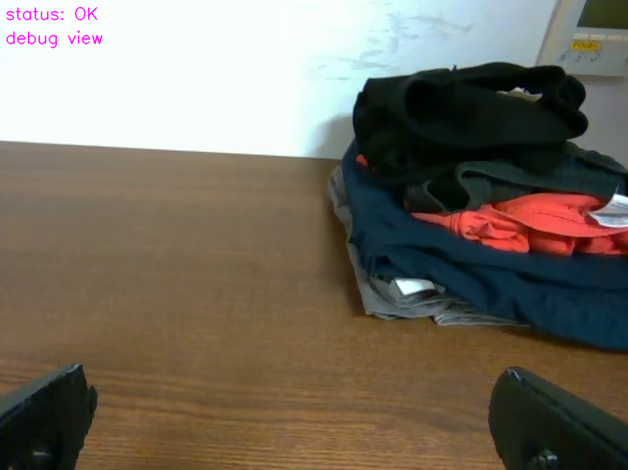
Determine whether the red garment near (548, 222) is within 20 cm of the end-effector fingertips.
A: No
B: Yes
A
